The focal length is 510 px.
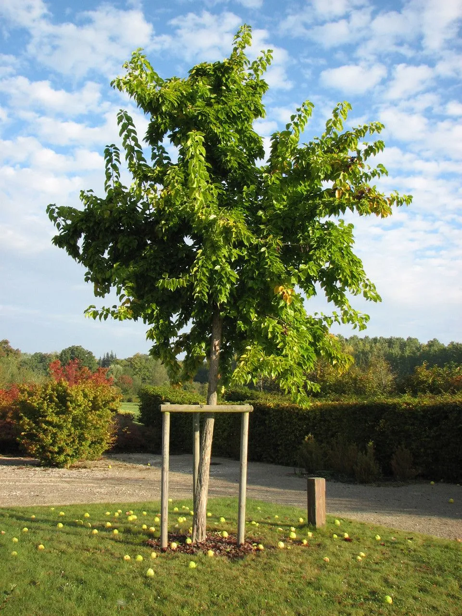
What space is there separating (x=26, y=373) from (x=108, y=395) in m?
20.6

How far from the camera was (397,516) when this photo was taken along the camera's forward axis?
8391mm

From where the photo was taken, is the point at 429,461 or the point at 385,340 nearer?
the point at 429,461

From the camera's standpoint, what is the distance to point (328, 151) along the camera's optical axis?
6.32 metres

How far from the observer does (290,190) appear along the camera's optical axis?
6250 millimetres

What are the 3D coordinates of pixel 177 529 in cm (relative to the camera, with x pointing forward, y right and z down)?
(661, -69, 289)

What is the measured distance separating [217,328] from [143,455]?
42.2 ft

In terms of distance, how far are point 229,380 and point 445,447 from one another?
24.7 ft

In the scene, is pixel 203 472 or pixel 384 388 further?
pixel 384 388

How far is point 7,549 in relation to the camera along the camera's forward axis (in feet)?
18.1

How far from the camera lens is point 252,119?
663 centimetres

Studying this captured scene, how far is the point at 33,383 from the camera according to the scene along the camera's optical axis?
15234mm

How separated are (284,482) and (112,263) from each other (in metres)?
7.80

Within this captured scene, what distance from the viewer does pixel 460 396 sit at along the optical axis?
37.8ft

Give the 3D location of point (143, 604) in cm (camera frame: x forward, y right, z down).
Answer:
(420, -72, 245)

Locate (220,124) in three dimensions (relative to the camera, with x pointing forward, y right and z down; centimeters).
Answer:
(637, -14, -230)

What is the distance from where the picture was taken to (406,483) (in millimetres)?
11516

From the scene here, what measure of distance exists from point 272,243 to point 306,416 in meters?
9.67

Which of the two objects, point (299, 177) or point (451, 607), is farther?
point (299, 177)

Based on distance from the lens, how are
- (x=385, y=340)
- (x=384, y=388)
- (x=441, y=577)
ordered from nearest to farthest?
(x=441, y=577) < (x=384, y=388) < (x=385, y=340)

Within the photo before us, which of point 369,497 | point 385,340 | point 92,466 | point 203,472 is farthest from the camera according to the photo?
point 385,340

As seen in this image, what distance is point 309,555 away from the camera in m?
5.69

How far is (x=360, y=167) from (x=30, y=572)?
220 inches
